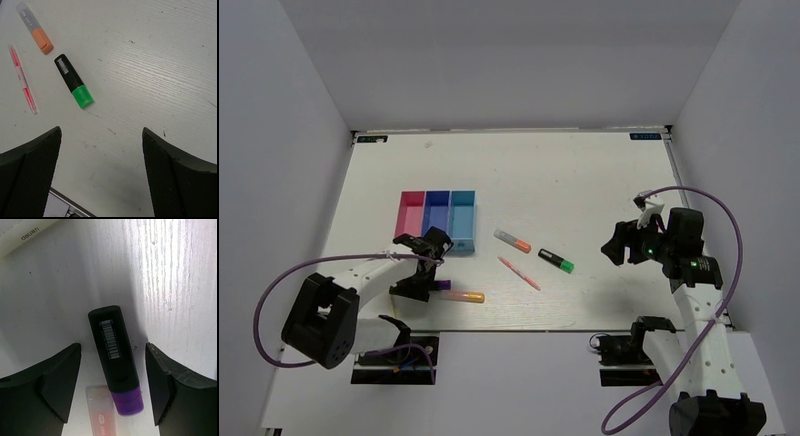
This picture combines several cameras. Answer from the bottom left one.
gripper has to go left to reach the purple cap located at (127, 401)? (yes/no) -> no
what depth is the purple cap located at (127, 401) at
Measure in inches. -> 6.1 in
